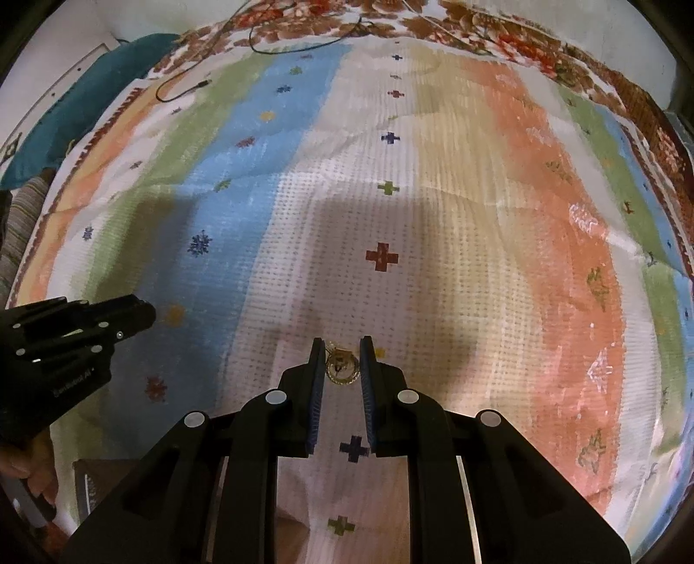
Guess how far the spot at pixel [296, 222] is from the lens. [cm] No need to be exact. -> roughly 18 cm
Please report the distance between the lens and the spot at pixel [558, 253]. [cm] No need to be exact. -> roughly 16 cm
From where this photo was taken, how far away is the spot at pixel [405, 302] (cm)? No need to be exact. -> roughly 16 cm
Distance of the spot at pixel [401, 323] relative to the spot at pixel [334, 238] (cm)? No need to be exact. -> roughly 7 cm
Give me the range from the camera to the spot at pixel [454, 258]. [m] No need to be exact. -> roughly 0.16 m
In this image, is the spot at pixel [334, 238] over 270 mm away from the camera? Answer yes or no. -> no
